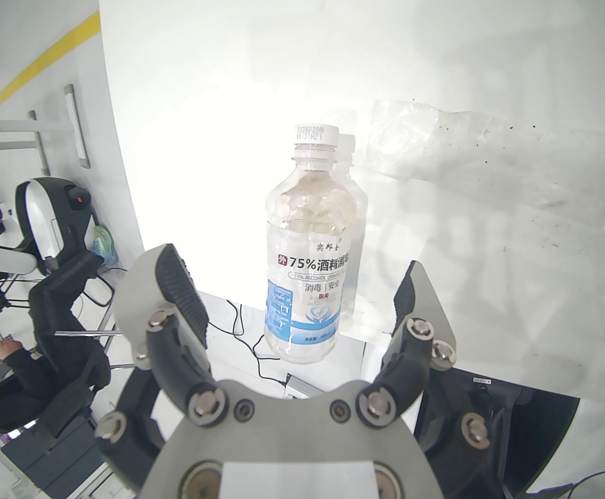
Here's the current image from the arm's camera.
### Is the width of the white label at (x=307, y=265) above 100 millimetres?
No.

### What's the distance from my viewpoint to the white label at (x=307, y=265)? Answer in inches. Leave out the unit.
6.0

